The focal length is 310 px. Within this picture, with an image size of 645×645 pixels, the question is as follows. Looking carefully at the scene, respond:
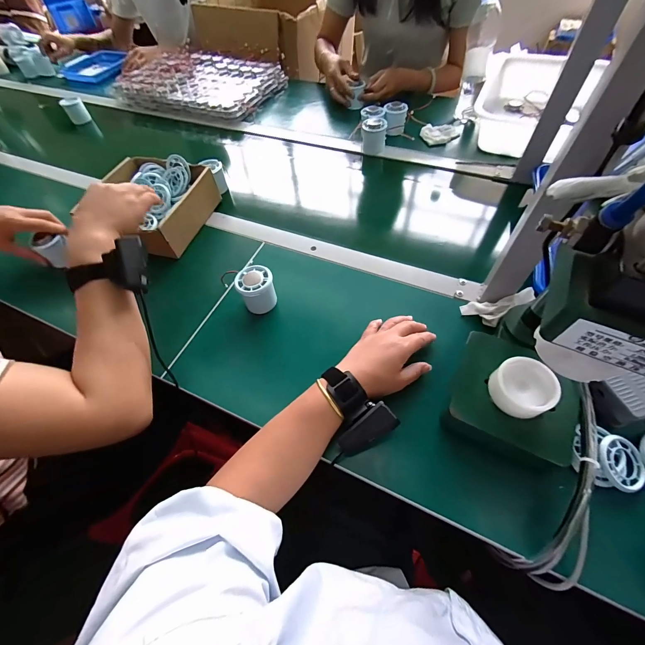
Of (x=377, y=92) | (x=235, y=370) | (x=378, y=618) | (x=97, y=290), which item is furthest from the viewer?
(x=377, y=92)

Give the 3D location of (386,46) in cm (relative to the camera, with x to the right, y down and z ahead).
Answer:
(18.1, -77.8, 86.8)

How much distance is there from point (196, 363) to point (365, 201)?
918 mm

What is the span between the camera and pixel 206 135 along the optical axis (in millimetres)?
946

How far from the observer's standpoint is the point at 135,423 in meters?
0.371

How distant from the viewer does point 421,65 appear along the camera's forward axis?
34.59 inches

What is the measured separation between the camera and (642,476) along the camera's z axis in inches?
13.42

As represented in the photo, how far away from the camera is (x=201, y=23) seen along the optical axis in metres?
1.006

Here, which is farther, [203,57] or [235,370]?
[203,57]

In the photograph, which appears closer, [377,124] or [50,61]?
[377,124]

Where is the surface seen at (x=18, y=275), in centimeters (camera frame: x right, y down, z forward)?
(-70.2, -10.9, 71.0)

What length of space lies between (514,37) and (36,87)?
2058 millimetres

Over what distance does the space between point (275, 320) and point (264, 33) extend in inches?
40.50

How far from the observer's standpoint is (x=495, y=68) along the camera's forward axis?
0.730m

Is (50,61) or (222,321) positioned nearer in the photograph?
(222,321)

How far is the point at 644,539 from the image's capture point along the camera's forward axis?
309mm

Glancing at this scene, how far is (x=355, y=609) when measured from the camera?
24.3 centimetres

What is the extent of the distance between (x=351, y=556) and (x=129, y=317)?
19.31 inches

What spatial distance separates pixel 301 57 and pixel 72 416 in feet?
4.178

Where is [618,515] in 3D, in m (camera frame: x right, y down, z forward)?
(0.314, 0.205, 0.327)

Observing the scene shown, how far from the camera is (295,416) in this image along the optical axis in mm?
342

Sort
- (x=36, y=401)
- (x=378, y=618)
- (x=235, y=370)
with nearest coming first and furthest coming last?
(x=378, y=618) → (x=36, y=401) → (x=235, y=370)

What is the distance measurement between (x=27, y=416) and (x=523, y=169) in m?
0.854
